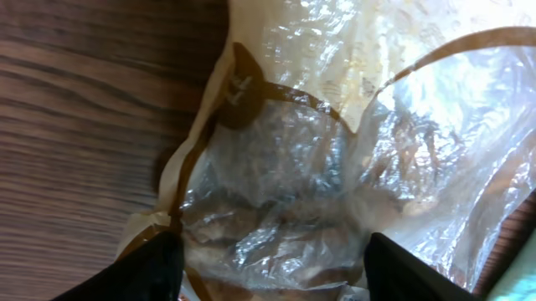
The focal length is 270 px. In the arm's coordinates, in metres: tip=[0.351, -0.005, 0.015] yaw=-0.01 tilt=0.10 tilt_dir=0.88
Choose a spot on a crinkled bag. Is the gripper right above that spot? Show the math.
Crinkled bag: pixel (362, 137)
Where the gripper would land: (265, 236)
Error right in the picture ≈ 0.037 m
Error up in the picture ≈ 0.034 m
Picture right, in the arm's axes = (cos(yaw), sin(yaw)) = (cos(-0.01), sin(-0.01)) = (1.000, -0.010)
Picture up, in the arm's axes = (-sin(yaw), cos(yaw)) = (0.010, 1.000)
Move = error right × picture right + error up × picture up = 0.037 × (1.000, -0.010) + 0.034 × (0.010, 1.000) = (0.037, 0.034) m
Goal = tip + move = (0.351, -0.005) + (0.037, 0.034) = (0.388, 0.029) m
Distance to move = √(0.037² + 0.034²) = 0.050 m
Lined up (within 0.02 m)? 0.050 ≥ 0.02, so no
